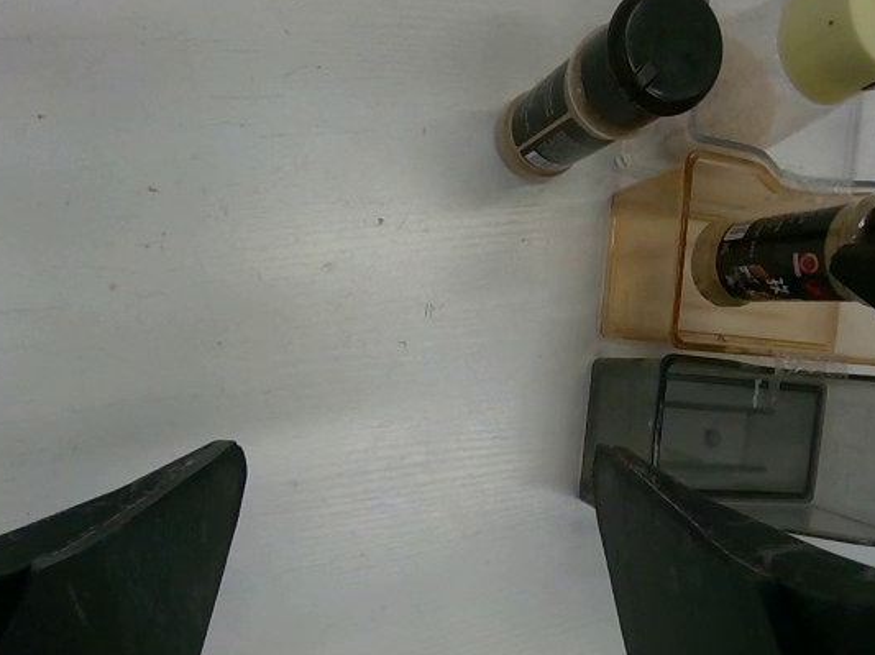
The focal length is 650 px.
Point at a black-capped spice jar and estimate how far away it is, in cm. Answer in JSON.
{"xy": [649, 66], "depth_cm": 20.2}
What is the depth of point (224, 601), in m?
0.282
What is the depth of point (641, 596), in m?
0.115
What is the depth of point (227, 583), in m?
0.282
